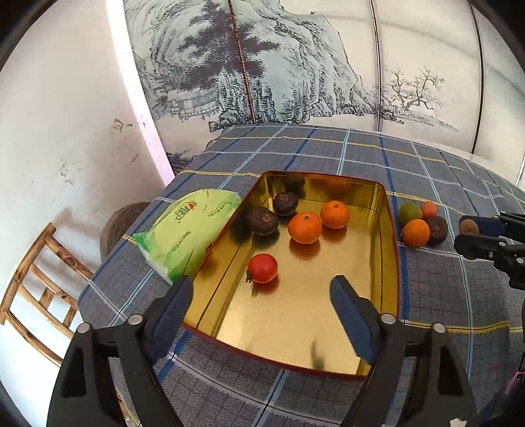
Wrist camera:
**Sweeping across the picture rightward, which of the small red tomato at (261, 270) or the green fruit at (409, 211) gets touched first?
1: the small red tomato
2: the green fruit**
1

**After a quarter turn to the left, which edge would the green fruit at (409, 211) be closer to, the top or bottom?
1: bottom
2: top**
2

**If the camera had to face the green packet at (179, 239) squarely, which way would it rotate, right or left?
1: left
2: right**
1

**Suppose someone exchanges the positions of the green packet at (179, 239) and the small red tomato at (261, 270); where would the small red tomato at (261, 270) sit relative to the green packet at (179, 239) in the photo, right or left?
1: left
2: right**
1

